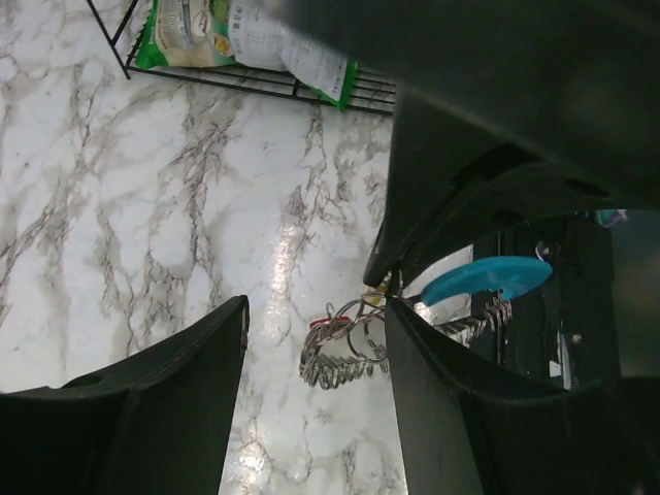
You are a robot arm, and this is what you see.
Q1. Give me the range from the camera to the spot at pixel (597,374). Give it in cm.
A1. The z-distance from the camera to the spot at pixel (597,374) is 41.6 centimeters.

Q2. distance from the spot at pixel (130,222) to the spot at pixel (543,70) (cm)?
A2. The Euclidean distance from the spot at pixel (130,222) to the spot at pixel (543,70) measures 46.6 centimeters.

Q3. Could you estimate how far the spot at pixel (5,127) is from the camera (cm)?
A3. The spot at pixel (5,127) has a depth from the camera of 48.0 centimeters.

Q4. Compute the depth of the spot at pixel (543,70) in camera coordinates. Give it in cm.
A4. The depth of the spot at pixel (543,70) is 6.0 centimeters.

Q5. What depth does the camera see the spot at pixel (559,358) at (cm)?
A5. The picture puts the spot at pixel (559,358) at a depth of 42.3 centimeters.

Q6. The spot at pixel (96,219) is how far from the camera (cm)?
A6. Judging by eye, the spot at pixel (96,219) is 44.7 centimeters from the camera.

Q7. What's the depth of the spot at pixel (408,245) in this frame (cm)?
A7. From the lens, the spot at pixel (408,245) is about 13.9 centimeters away.

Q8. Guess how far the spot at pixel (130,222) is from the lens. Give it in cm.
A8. Seen from the camera, the spot at pixel (130,222) lies at a depth of 44.9 centimeters.

